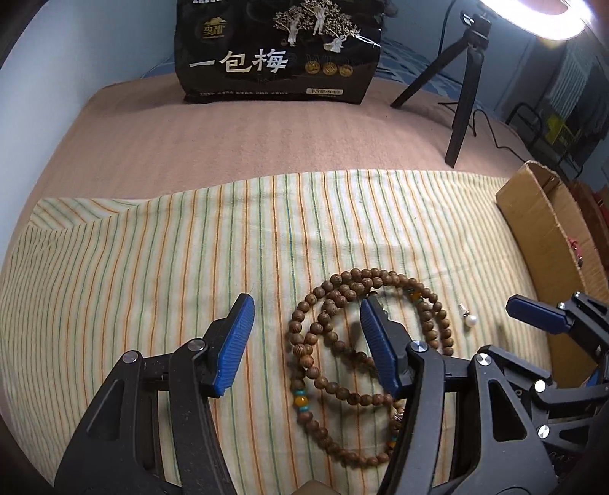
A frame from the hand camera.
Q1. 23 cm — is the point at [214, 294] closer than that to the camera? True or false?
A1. true

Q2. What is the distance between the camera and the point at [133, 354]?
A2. 6.1 cm

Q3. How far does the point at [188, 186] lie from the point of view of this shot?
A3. 15.8 cm

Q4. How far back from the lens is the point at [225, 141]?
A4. 19.1 cm

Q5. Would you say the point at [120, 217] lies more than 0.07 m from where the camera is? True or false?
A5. true

